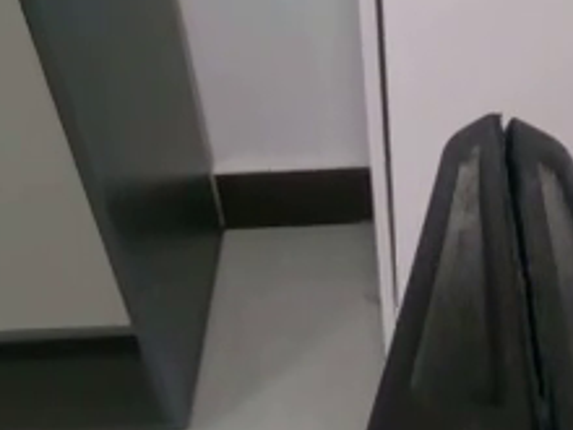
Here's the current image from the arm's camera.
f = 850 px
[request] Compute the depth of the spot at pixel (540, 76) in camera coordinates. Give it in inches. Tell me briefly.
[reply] The z-distance from the camera to the spot at pixel (540, 76) is 19.6 in.
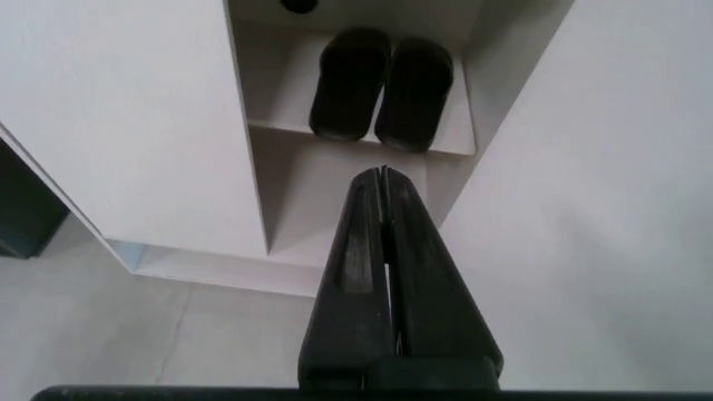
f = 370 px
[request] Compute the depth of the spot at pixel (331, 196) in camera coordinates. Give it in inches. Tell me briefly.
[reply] The z-distance from the camera to the spot at pixel (331, 196) is 26.5 in.
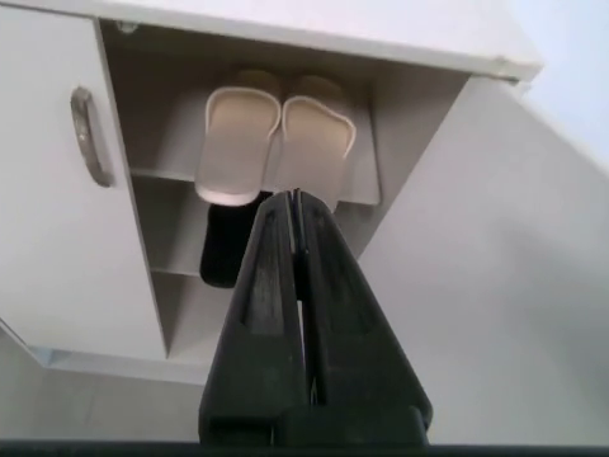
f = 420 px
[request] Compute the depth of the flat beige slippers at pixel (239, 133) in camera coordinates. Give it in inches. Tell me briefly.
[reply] The z-distance from the camera to the flat beige slippers at pixel (239, 133) is 21.6 in.
